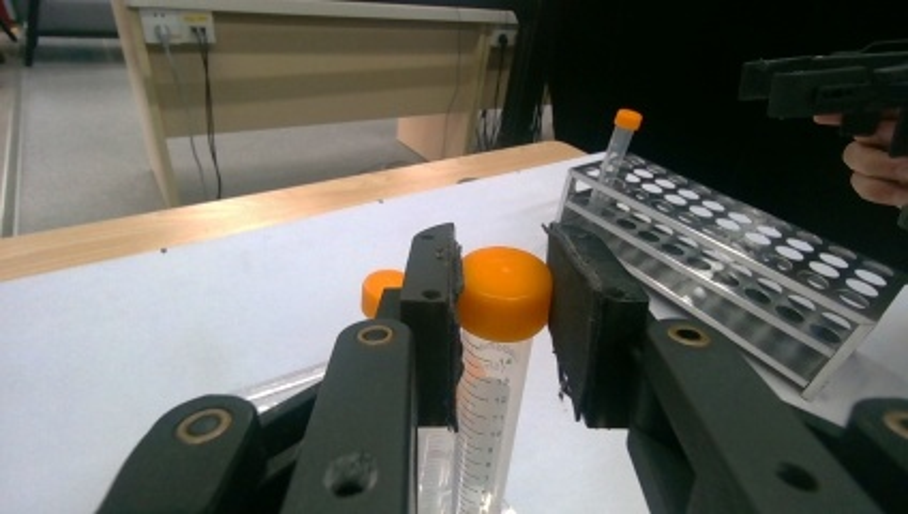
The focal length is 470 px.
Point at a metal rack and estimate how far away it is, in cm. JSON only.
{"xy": [769, 303], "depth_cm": 33.7}
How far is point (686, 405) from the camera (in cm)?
5.7
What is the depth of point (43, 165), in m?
1.855
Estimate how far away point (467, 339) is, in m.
0.094
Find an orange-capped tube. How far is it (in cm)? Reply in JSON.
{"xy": [506, 296], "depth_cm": 8.9}
